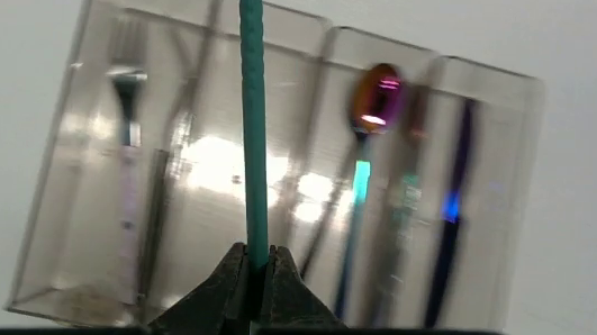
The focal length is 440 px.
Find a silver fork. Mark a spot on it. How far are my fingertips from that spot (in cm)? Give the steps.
Where the fingertips would meet: at (262, 256), depth ~ 14.9 cm
Silver fork: at (127, 70), depth ~ 33.2 cm
Ahead = object depth - fingertip depth = 33.2 - 14.9 = 18.3 cm
Right of the fingertips ~ -10.8 cm
Down from the fingertips ~ -12.0 cm
Total distance = sqrt(ahead**2 + right**2 + down**2) = sqrt(18.3**2 + (-10.8)**2 + (-12.0)**2) = 24.4 cm
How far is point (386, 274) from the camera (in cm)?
35.6
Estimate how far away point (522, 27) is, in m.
0.380
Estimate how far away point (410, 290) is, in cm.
35.8
